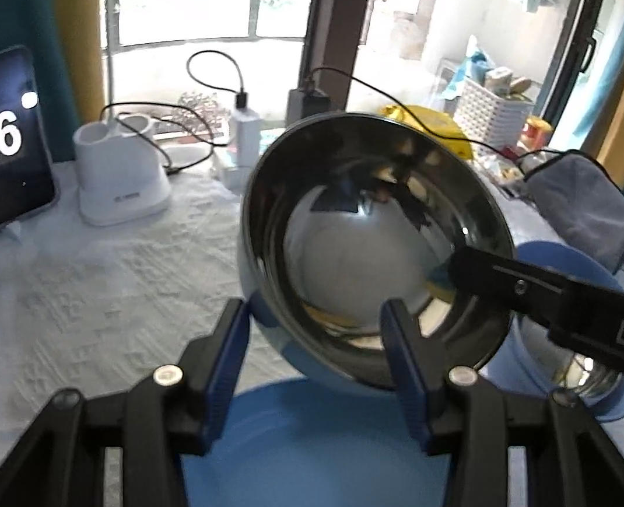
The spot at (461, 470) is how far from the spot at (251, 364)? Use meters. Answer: 0.212 meters
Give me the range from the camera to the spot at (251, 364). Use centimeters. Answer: 24.9 centimeters
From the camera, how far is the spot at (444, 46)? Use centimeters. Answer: 202.7 centimeters
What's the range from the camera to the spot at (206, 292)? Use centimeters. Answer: 28.7 centimeters
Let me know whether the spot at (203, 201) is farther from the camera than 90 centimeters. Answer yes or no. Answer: No
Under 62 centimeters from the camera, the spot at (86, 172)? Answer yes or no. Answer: Yes
